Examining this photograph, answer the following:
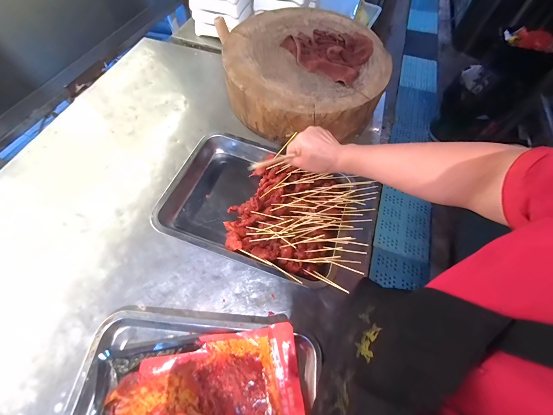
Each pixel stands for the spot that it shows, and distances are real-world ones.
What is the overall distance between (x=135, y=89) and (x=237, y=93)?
33.2cm

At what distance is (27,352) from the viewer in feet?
1.25

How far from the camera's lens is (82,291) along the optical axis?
0.43 m

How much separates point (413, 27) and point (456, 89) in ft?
3.61

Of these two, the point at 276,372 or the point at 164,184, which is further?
the point at 164,184

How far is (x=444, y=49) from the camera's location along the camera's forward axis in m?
2.01

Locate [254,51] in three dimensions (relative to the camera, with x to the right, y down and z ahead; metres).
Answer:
(-0.053, -0.380, 0.601)

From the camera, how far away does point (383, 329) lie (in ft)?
0.81

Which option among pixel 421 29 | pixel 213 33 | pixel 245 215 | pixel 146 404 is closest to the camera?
pixel 146 404

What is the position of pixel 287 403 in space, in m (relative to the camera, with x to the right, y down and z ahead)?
(0.016, 0.283, 0.355)

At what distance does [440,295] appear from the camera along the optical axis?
216 mm

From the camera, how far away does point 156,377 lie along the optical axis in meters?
0.37

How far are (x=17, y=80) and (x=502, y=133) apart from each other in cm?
283.3

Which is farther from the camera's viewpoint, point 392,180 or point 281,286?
point 281,286

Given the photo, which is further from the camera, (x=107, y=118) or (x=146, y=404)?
(x=107, y=118)

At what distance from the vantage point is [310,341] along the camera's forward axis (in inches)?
15.18

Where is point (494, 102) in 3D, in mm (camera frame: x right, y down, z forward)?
(1255, -603, 1416)

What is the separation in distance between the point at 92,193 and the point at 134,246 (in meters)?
0.19

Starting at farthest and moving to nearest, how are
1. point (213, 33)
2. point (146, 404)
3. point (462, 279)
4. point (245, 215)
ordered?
point (213, 33)
point (245, 215)
point (146, 404)
point (462, 279)

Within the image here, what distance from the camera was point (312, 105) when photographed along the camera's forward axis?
52.2 centimetres

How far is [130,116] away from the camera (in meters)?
0.63

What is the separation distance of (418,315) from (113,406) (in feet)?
1.39

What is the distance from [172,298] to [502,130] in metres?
2.19
